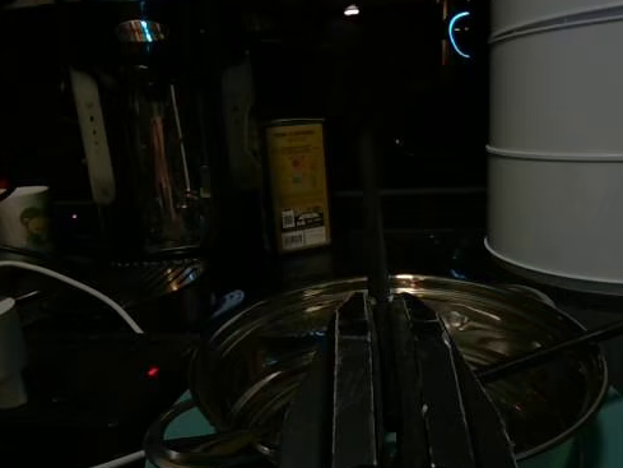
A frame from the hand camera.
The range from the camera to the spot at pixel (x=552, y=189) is 44 cm.
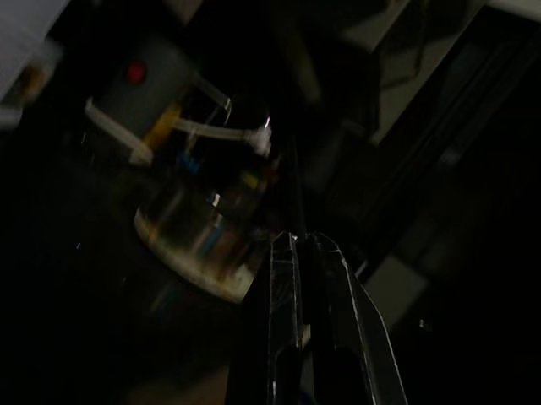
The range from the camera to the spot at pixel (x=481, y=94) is 116 cm.
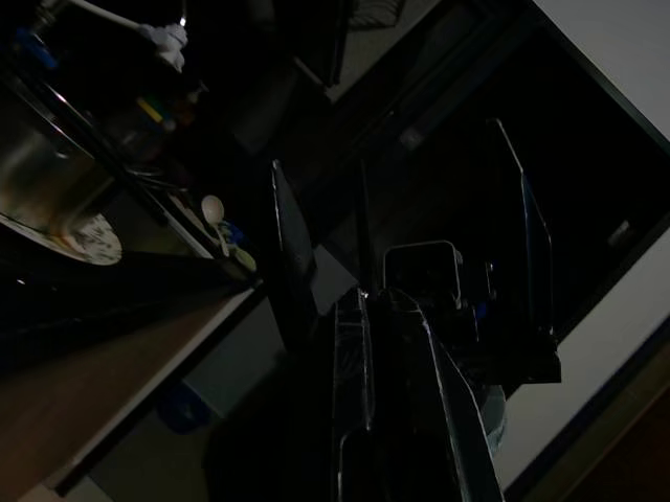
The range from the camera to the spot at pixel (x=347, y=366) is 7 cm.
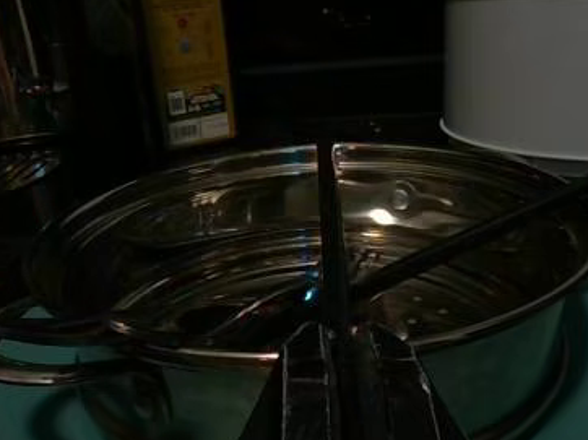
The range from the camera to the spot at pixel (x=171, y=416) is 15 cm.
